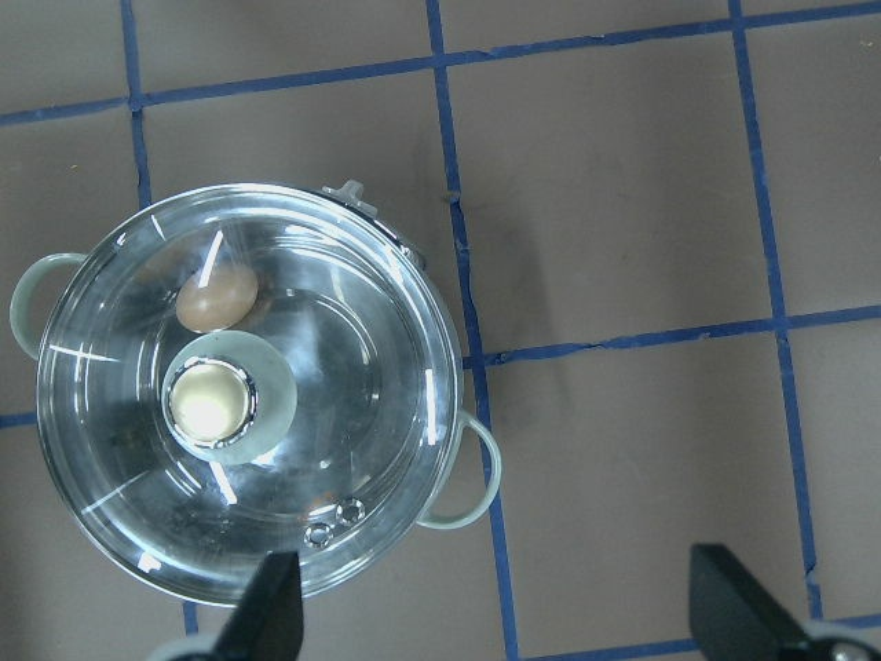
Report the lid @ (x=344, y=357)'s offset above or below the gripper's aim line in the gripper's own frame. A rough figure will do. up: 13 millimeters
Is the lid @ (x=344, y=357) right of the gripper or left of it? left
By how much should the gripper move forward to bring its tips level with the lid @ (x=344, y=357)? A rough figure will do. 289 millimeters
